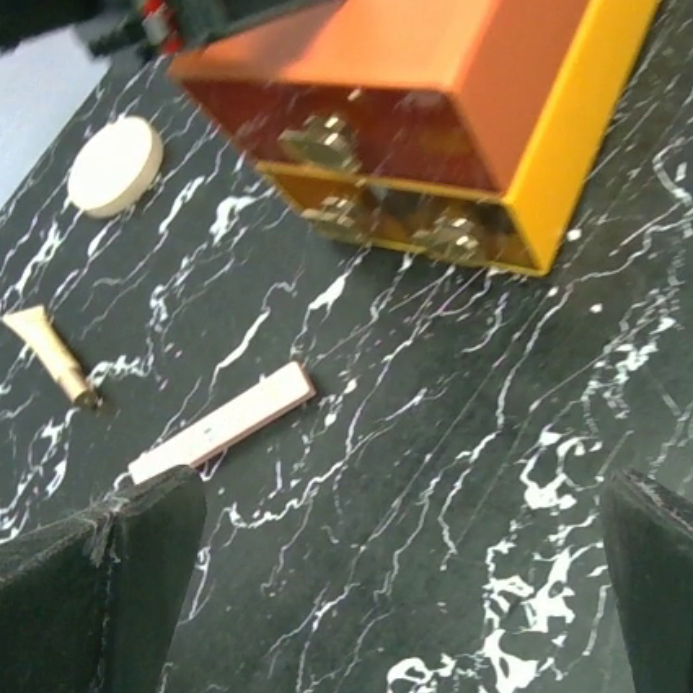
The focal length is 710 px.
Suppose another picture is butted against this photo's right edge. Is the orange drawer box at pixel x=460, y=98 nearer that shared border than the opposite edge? yes
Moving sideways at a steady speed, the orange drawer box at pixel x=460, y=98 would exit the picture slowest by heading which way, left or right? left
